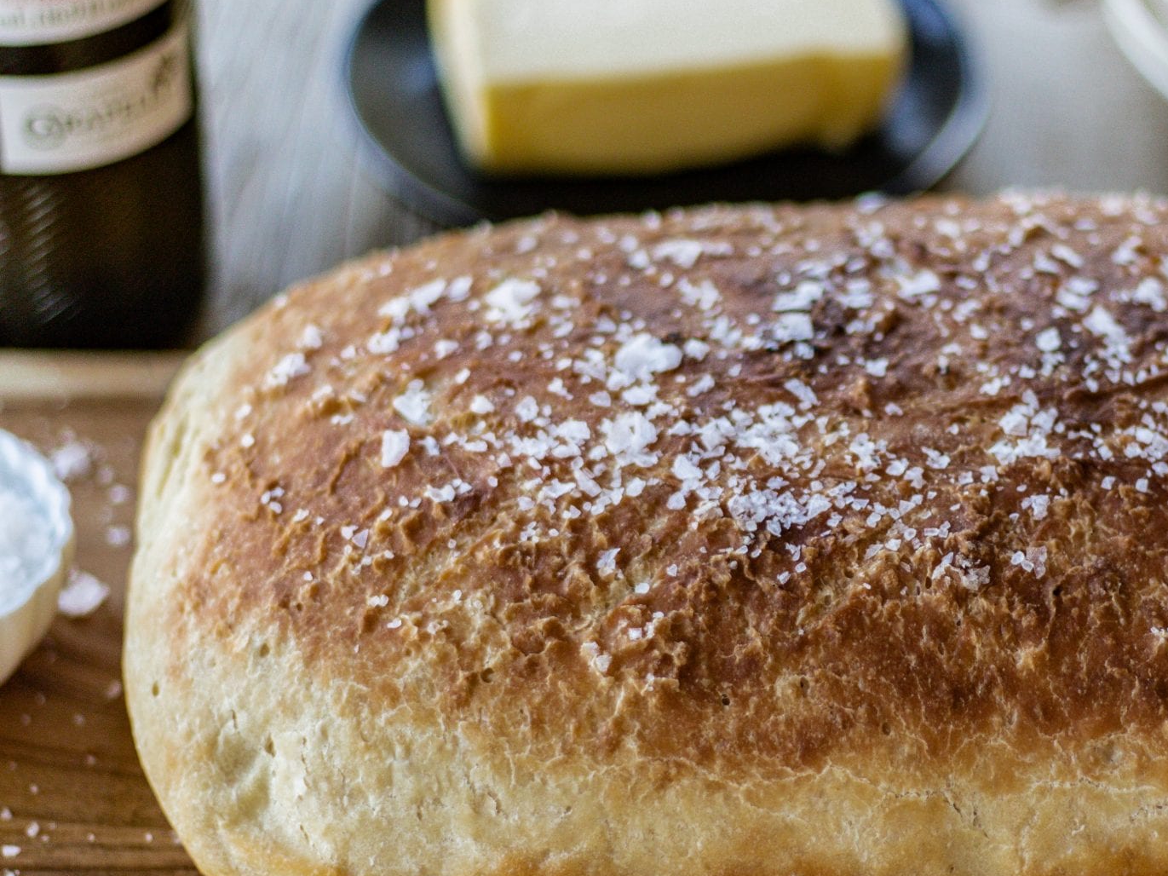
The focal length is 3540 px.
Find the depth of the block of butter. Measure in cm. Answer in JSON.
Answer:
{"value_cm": 86.5}
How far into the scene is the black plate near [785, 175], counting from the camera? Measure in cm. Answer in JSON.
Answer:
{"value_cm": 87.4}
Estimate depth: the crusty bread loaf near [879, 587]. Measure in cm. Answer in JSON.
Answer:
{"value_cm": 66.9}
